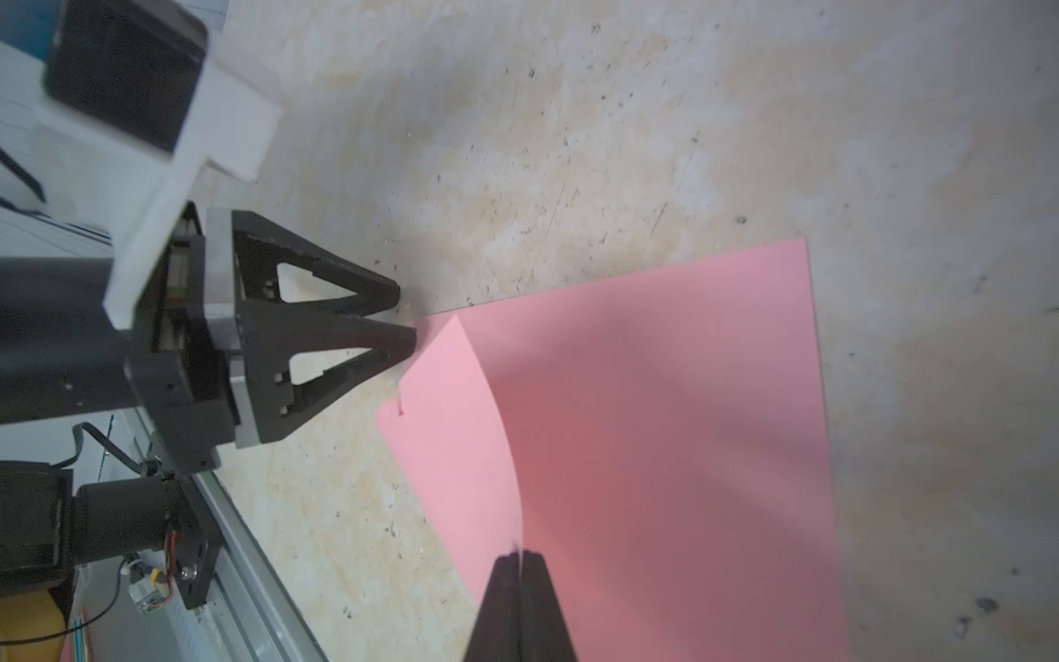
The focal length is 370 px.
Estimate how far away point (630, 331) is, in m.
0.141
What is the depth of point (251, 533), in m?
0.306
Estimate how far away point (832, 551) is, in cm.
10.6
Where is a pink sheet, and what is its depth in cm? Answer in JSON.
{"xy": [652, 398], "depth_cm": 13.4}
